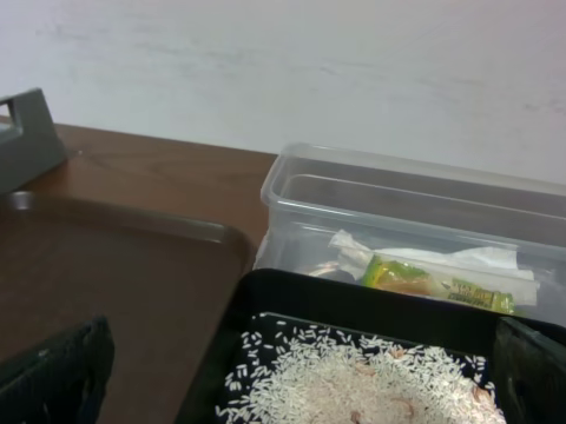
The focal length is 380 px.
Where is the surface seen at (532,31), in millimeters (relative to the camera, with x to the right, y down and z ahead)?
(330, -240, 489)

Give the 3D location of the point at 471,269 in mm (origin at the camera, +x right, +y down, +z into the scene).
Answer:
(170, 52, 338)

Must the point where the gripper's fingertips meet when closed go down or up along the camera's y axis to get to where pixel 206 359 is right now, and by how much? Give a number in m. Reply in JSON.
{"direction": "down", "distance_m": 0.059}

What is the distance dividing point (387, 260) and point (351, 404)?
12.6 centimetres

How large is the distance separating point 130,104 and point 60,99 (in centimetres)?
11.8

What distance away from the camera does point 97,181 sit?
1.624 ft

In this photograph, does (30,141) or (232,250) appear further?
(30,141)

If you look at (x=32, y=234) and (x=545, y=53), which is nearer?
(x=32, y=234)

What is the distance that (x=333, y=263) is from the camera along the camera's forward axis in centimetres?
32.9

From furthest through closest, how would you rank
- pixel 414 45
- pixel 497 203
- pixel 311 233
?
pixel 414 45
pixel 497 203
pixel 311 233

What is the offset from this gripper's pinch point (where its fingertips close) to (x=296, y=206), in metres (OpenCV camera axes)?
(0.007, -0.038, 0.188)

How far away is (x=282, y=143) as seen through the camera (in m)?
0.615

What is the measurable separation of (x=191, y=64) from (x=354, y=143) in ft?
0.898

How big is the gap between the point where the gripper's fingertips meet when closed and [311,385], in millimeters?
196

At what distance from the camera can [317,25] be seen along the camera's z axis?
1.716 ft

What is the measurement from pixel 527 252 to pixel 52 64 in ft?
2.255

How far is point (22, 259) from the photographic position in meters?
0.352

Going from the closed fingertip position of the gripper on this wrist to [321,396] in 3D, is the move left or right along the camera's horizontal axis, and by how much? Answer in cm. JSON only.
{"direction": "right", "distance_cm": 2.3}

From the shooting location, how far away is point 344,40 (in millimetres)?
528

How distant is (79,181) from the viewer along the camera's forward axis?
1.611 feet

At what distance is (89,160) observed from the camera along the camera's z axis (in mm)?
545

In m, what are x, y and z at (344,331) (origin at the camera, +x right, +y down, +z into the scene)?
(0.052, 0.099, 0.317)

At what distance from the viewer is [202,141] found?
634 millimetres

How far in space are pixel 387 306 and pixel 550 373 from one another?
238mm

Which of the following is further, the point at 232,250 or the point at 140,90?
the point at 140,90

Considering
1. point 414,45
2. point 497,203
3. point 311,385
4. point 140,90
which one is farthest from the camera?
point 140,90

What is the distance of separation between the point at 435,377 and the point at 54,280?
1.053 feet
